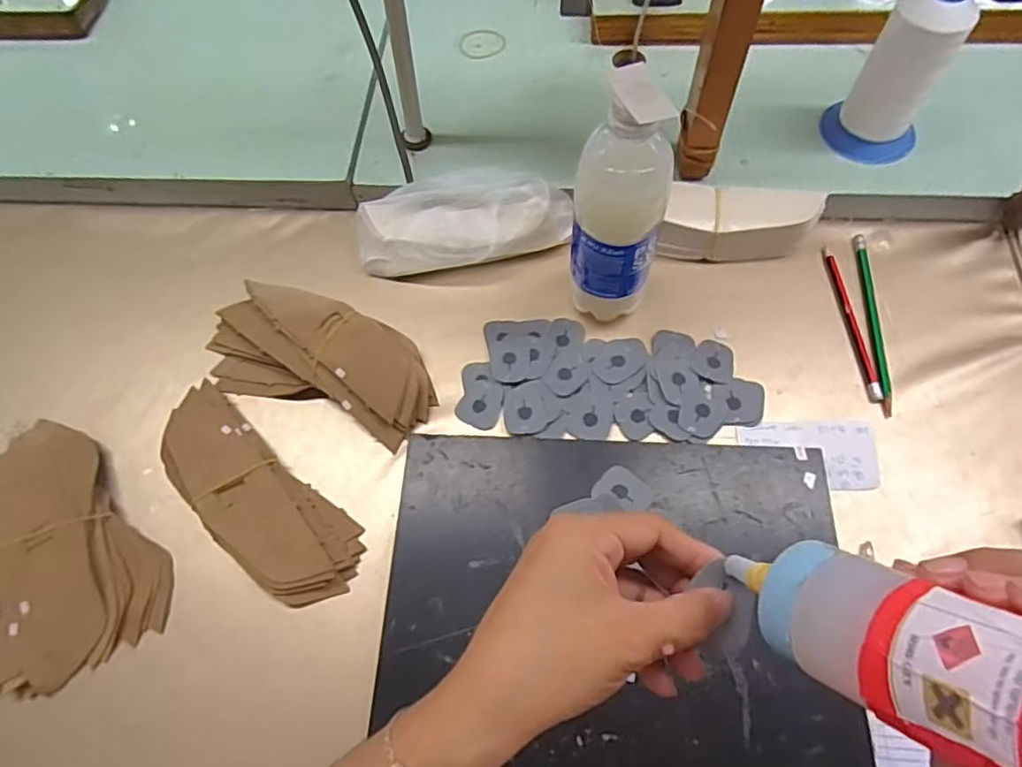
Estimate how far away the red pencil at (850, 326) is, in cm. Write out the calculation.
Edges: (828, 250), (878, 404)
Physical span across the view ≈ 13.3 cm
Span in the image = √((878 - 828)² + (404 - 250)²) = 162 px
Focal length ≈ 620 px
Depth = focal length · physical span / span in the image = 620 · 13.3 / 162 = 50.9 cm
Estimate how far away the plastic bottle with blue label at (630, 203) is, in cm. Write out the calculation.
Edges: (645, 63), (578, 309)
Physical span across the view ≈ 18.1 cm
Span in the image = √((645 - 578)² + (309 - 63)²) = 255 px
Depth = focal length · physical span / span in the image = 620 · 18.1 / 255 = 44.0 cm
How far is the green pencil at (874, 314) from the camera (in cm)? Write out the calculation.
Edges: (858, 235), (890, 415)
Physical span across the view ≈ 15.1 cm
Span in the image = √((890 - 858)² + (415 - 235)²) = 183 px
Depth = focal length · physical span / span in the image = 620 · 15.1 / 183 = 51.2 cm
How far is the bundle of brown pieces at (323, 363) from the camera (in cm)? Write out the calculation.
Edges: (217, 324), (437, 404)
Physical span across the view ≈ 19.1 cm
Span in the image = √((437 - 217)² + (404 - 324)²) = 234 px
Depth = focal length · physical span / span in the image = 620 · 19.1 / 234 = 50.6 cm
